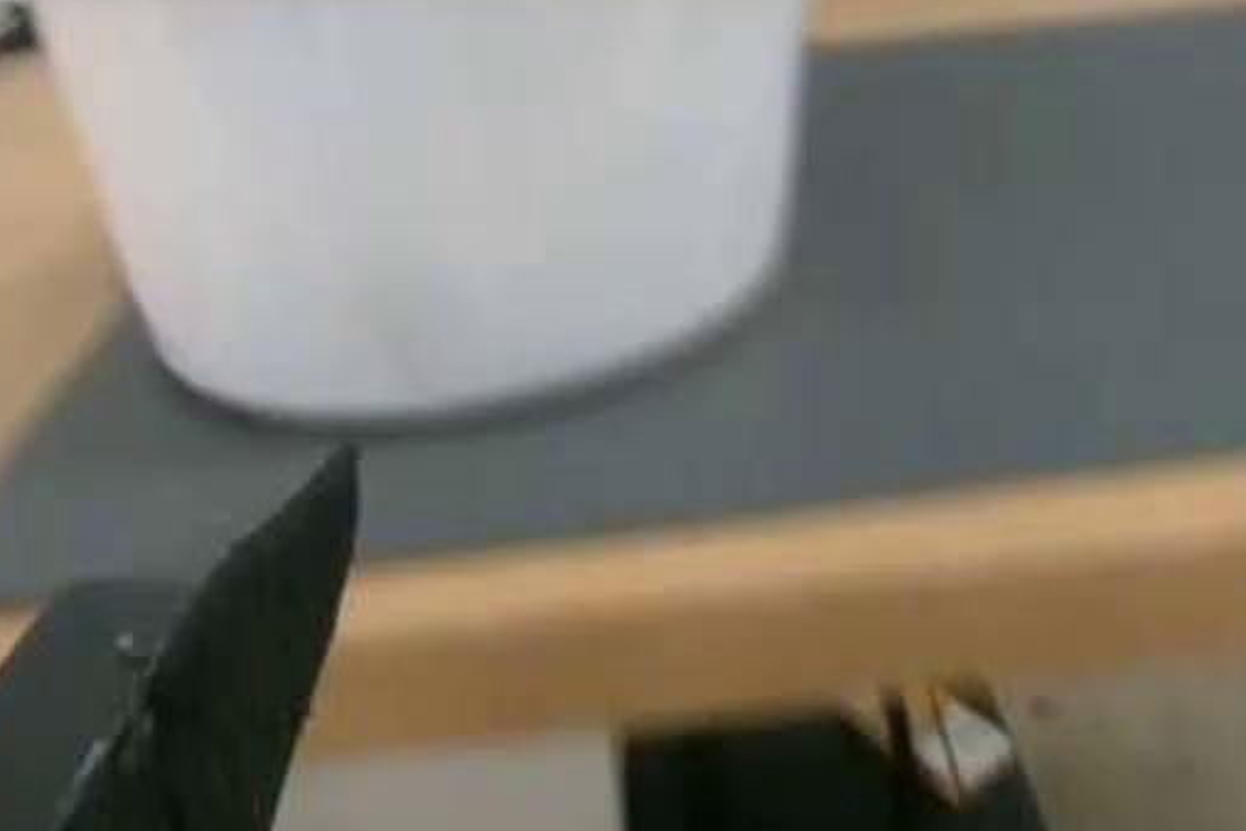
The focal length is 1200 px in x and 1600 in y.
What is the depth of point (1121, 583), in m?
0.254
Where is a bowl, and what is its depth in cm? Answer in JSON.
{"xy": [431, 104], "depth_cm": 26.2}
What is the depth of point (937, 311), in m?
0.333
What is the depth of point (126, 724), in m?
0.087
